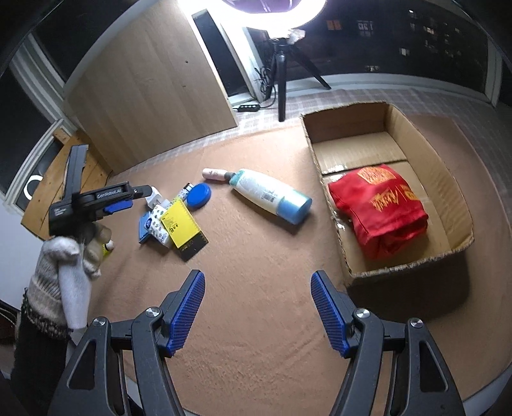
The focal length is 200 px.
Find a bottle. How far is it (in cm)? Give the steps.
Location: (276, 197)
Edges: (262, 208), (277, 179)
Size in the image = sqrt((277 - 262)**2 + (208 - 179)**2) = 33 px
True size ~ 4.6 cm
Depth = focal length * true size / size in the image = 200 * 4.6 / 33 = 27.9 cm
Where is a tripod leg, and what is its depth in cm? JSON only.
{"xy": [313, 72], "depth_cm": 36.1}
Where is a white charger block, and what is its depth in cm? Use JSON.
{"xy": [157, 230], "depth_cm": 31.0}
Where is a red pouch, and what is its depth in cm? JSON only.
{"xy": [386, 212], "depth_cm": 16.6}
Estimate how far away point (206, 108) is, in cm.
40.7
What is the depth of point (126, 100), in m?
0.381
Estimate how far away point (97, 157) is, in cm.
57.2
